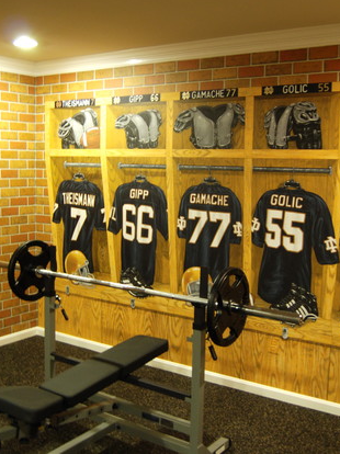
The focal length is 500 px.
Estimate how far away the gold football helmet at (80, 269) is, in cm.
467.8
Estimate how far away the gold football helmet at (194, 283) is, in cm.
401.6
